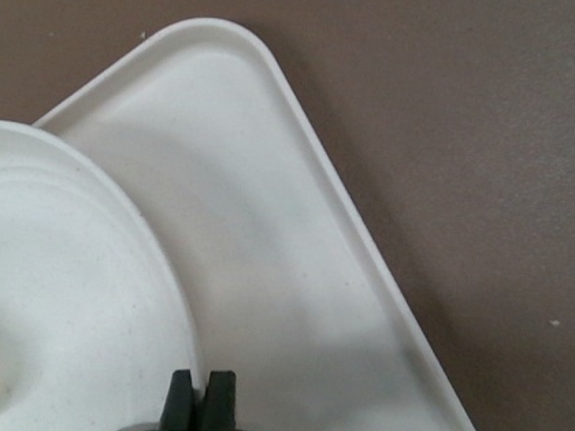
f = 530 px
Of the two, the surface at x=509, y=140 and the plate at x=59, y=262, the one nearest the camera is the surface at x=509, y=140.
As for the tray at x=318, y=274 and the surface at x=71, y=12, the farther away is the surface at x=71, y=12.
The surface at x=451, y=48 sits 7 inches from the camera.
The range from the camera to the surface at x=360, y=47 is 7 inches.
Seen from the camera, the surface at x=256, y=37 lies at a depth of 7 inches.
